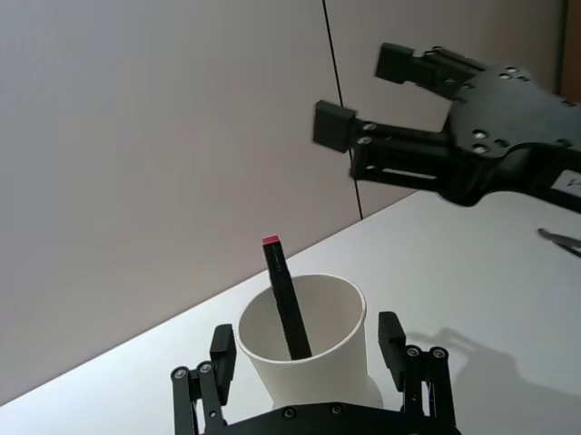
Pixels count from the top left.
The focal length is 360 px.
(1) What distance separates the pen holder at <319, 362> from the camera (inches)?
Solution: That's 7.8 in.
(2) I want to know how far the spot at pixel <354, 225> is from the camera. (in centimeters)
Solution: It's roughly 58.2 cm from the lens.
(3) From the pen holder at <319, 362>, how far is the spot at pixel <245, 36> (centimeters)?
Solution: Roughly 38.2 cm in a straight line.
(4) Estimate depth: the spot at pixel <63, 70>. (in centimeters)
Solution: I'd estimate 34.6 cm.
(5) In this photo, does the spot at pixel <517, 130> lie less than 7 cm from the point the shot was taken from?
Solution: no
